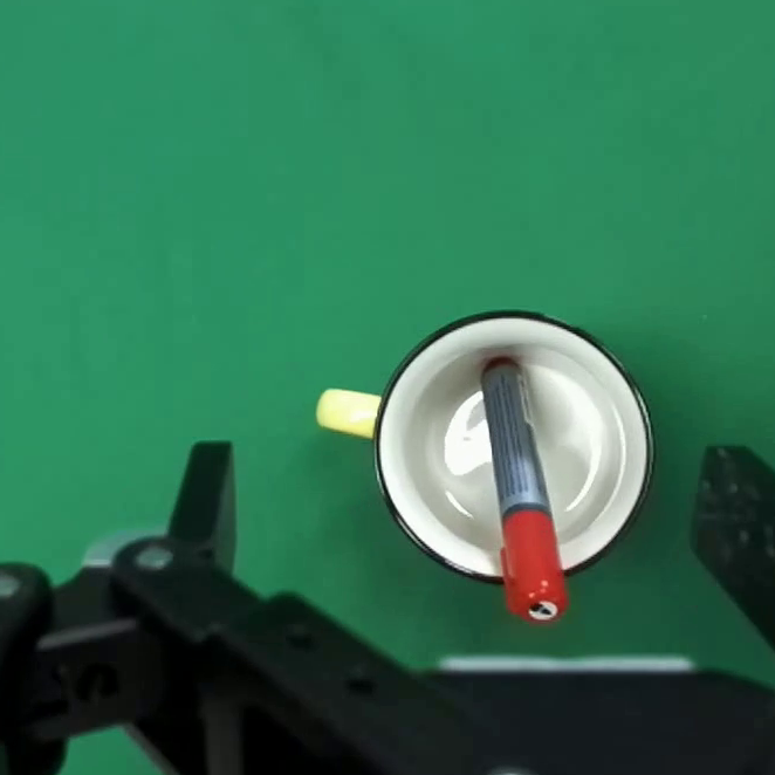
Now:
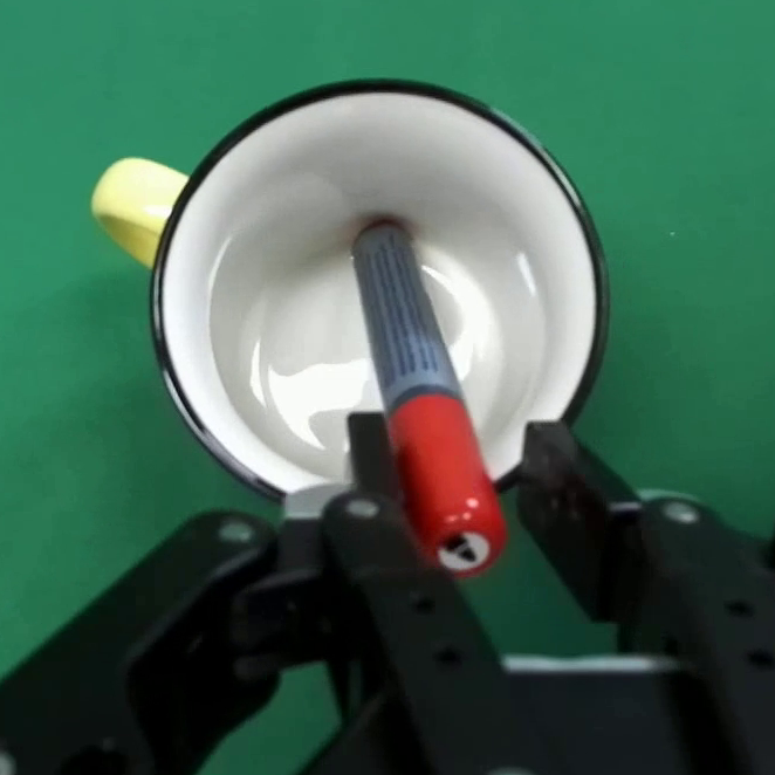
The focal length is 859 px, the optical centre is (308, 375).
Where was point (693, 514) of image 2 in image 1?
on the gripper
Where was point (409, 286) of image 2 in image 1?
[513, 421]
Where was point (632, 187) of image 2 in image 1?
[667, 286]
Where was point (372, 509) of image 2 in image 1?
on the gripper
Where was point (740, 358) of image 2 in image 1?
[773, 394]
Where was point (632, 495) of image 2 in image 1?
on the gripper
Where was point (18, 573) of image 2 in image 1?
hidden
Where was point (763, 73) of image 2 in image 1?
[749, 177]
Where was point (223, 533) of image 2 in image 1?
on the gripper
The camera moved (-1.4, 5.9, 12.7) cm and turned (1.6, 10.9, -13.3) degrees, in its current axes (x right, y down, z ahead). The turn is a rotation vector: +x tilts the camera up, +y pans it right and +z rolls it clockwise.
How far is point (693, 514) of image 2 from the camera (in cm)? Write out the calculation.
Match in image 1: it moves with the camera, so can't triangulate
Estimated depth: about 12.8 cm
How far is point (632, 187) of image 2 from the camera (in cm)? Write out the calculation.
Match in image 1: (667, 286)
Lens distortion: small
With the camera's turn undone = (667, 286) rotated by (-1.6, -10.9, 13.3) degrees = (495, 376)
Disparity in y = 376 - 187 = 189 px
Pixels from centre = 376 - 375 = 1 px
Depth = (focal length * move down - pixels from centre * move ahead) / disparity = (859 * 5.9 - 1 * 12.7) / 189 = (5068.1 - 12.7) / 189 = 5055.4 / 189 = 26.7 cm
